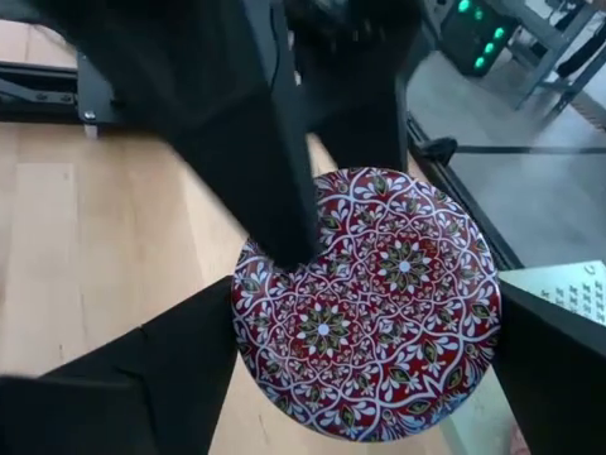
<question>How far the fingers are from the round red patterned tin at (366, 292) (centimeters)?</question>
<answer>1.5</answer>
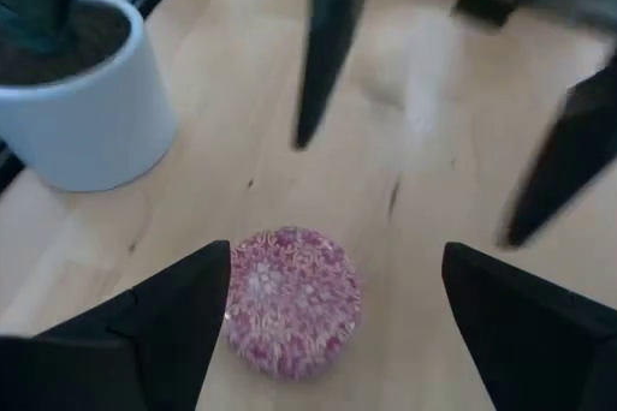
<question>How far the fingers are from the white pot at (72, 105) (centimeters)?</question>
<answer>15.8</answer>
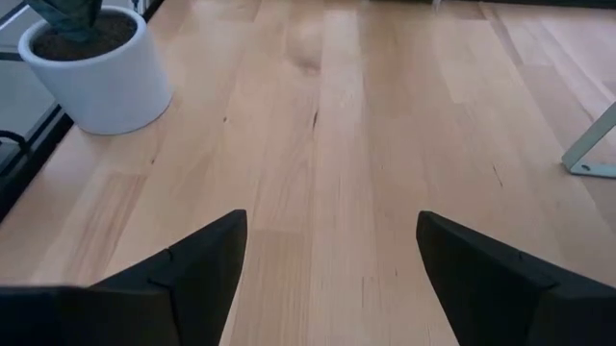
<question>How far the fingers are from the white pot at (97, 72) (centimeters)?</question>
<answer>23.7</answer>
